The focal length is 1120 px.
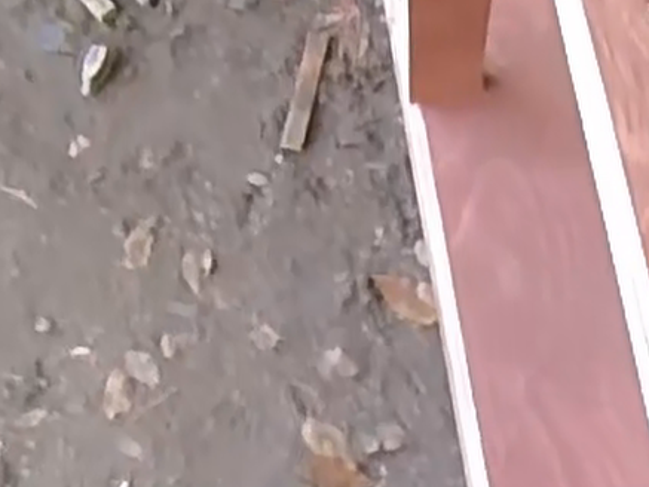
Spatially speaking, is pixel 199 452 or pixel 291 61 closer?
pixel 199 452

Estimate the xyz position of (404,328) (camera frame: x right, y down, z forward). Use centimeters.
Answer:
(10.1, 10.8, 140.8)

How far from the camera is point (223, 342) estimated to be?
1.41 metres

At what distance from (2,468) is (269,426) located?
335 mm

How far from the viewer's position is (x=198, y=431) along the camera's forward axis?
54.68 inches

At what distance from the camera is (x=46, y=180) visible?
1.49m

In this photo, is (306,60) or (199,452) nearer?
(199,452)

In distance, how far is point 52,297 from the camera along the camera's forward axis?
4.742 feet

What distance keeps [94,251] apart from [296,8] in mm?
440

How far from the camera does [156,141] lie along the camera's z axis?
4.961 ft

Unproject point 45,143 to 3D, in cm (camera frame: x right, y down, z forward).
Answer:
(-37.7, -13.6, 150.8)

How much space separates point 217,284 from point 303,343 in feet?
0.46

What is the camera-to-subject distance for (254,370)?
1.39 metres

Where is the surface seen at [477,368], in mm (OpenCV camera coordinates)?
(174, 143, 1271)

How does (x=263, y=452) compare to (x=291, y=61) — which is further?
(x=291, y=61)

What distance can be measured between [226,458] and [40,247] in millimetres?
374

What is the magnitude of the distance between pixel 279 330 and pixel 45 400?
30.8 cm

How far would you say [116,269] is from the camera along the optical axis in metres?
1.46

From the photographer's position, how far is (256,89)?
1.52 metres

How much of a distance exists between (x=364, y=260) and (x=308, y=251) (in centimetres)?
7.4
